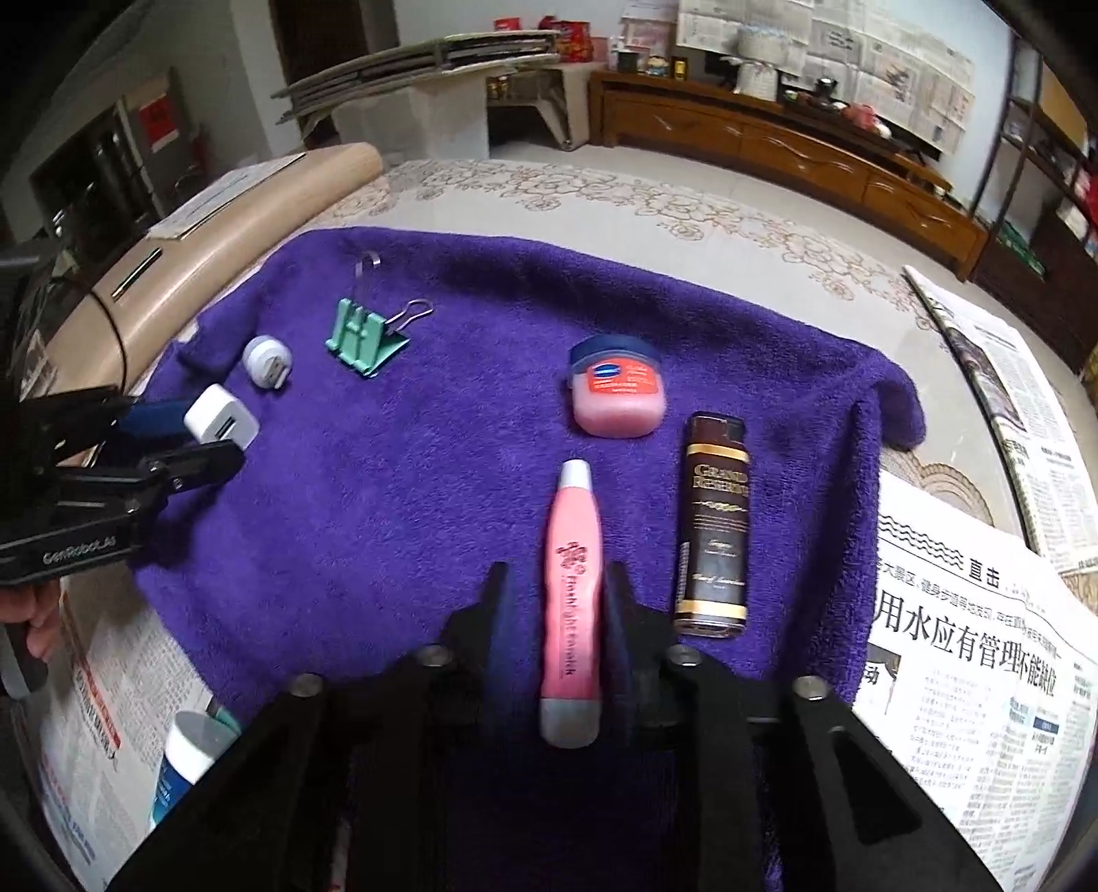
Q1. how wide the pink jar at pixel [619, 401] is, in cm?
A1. ~3.2 centimeters

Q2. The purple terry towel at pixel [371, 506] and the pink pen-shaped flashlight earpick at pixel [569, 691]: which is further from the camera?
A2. The purple terry towel

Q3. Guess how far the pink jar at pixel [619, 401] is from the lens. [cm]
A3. ~14.3 centimeters

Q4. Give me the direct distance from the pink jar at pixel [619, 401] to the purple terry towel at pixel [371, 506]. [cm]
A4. ~9.6 centimeters

